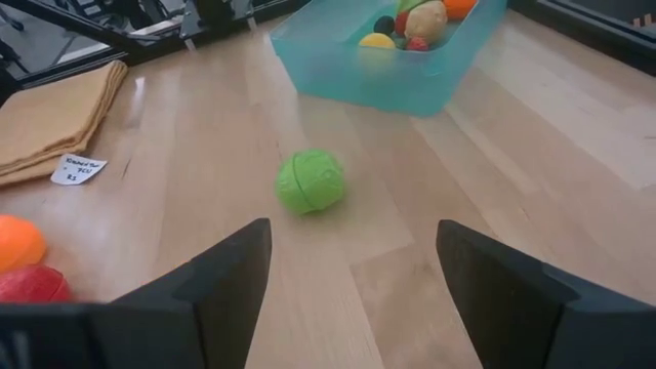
Q: Measure the gap from the fingertips to the green ball. Report lengths in inches. Leave out the unit.
A: 5.2
